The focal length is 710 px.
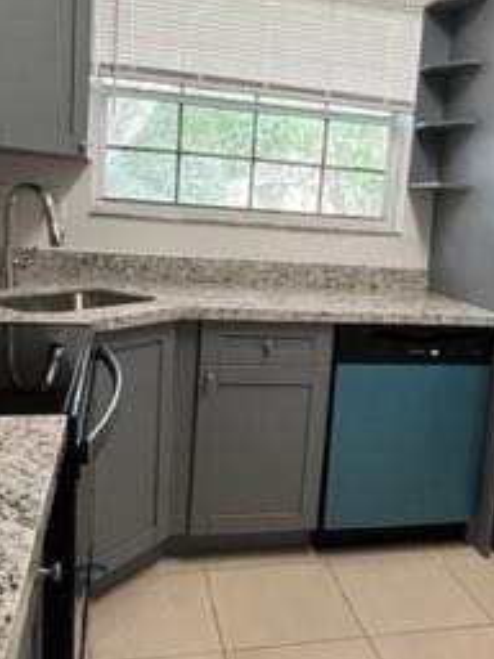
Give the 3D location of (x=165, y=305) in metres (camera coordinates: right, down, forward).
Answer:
(-0.24, -0.08, 2.21)

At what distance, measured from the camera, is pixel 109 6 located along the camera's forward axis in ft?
8.71

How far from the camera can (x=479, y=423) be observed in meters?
2.53

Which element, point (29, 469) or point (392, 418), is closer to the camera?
point (29, 469)

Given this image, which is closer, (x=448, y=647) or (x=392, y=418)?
(x=448, y=647)

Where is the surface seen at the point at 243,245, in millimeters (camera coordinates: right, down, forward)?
(-5, -343, 2864)

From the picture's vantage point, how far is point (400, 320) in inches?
93.2

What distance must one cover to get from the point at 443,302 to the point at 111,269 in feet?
4.20

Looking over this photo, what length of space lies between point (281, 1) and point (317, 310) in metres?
1.29

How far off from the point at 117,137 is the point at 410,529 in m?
1.85

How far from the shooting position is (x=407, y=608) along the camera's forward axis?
2209 millimetres

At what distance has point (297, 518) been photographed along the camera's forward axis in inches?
98.2

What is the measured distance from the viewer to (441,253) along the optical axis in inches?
115

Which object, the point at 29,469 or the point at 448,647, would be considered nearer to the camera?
the point at 29,469

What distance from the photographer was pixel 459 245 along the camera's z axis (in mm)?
2769

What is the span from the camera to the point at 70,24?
2.29 metres

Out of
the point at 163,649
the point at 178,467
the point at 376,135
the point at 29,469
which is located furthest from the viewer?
the point at 376,135

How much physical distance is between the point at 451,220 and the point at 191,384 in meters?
1.29

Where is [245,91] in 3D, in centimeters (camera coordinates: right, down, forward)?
(0, -95, 280)

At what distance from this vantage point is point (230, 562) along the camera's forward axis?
247 cm

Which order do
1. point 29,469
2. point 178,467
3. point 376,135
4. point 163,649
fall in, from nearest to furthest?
point 29,469 → point 163,649 → point 178,467 → point 376,135

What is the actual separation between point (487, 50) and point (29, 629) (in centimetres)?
247

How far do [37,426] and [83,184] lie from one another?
1.85 metres
